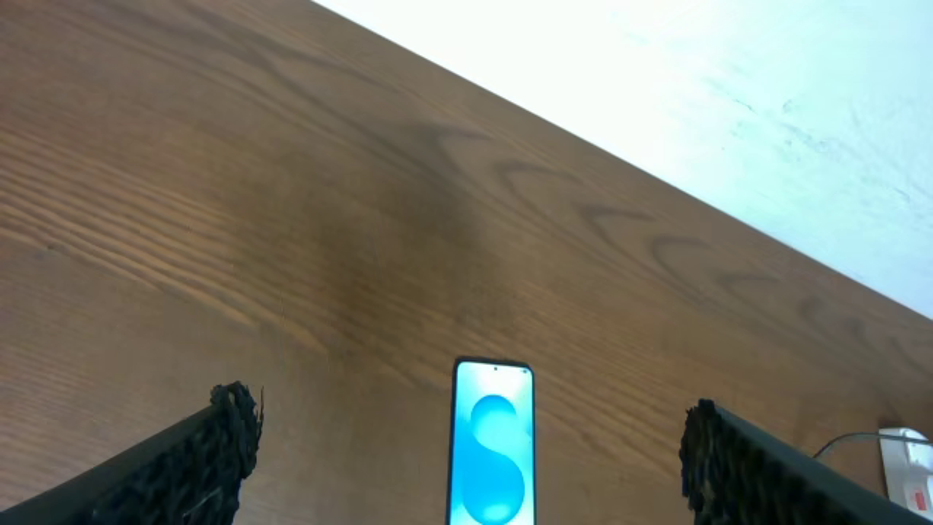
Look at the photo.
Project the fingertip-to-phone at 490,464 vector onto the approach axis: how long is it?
Something like 0.207 m.
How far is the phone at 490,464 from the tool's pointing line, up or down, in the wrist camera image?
0.250 m down in the tool frame.
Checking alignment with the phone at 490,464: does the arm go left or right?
Easy: right.
